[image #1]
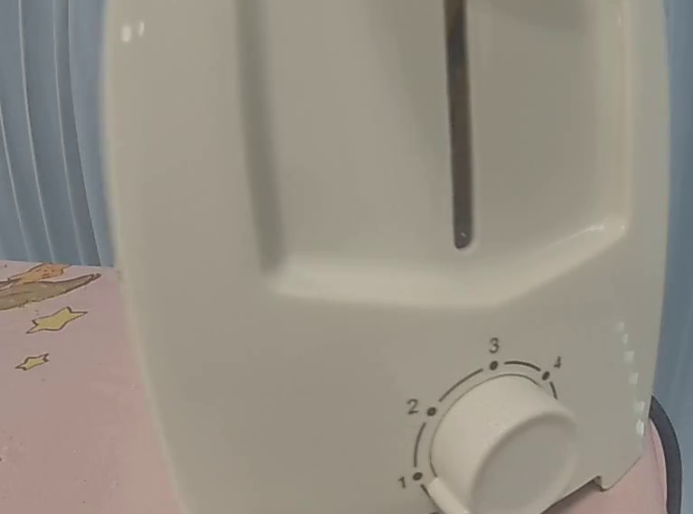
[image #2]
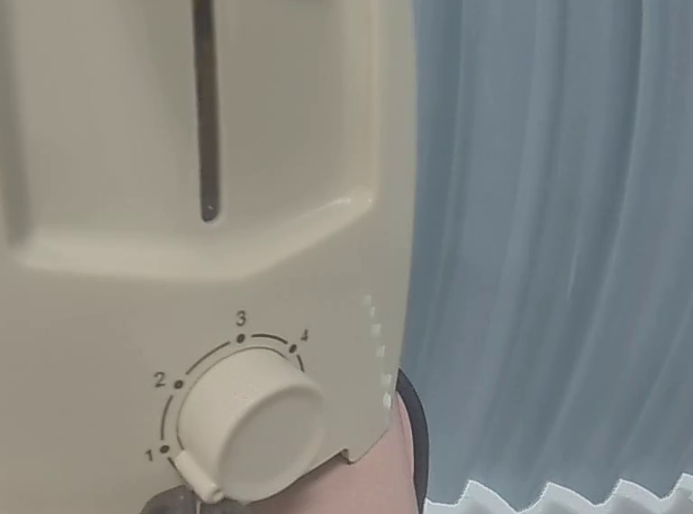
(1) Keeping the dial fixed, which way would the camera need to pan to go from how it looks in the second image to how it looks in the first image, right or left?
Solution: left
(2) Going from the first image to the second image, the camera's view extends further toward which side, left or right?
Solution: right
